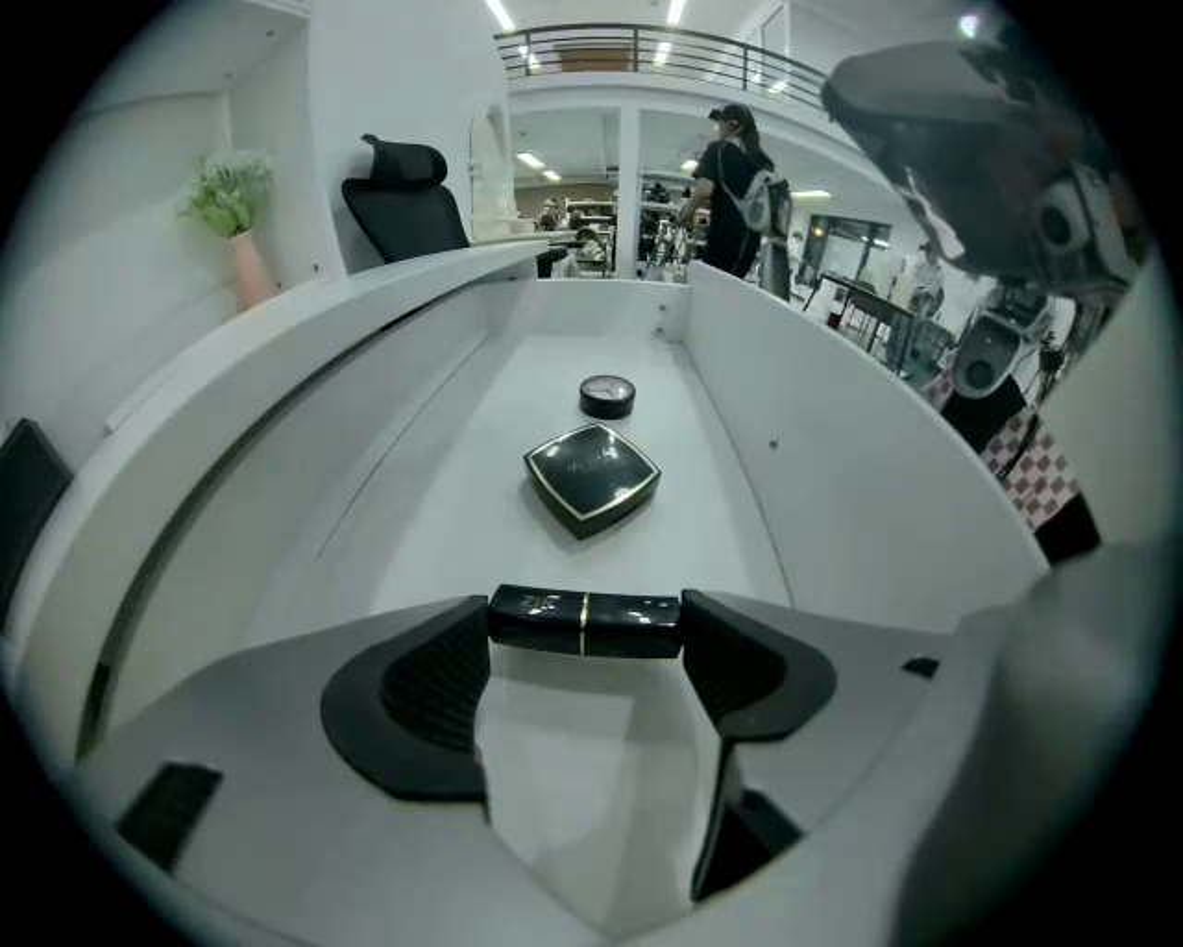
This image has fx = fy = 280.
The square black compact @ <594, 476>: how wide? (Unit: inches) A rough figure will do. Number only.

3

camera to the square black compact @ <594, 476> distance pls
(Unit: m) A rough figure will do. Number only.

0.16

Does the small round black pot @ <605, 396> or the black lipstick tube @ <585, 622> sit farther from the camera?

small round black pot

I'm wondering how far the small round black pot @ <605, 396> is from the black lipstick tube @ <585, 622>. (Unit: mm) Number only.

175

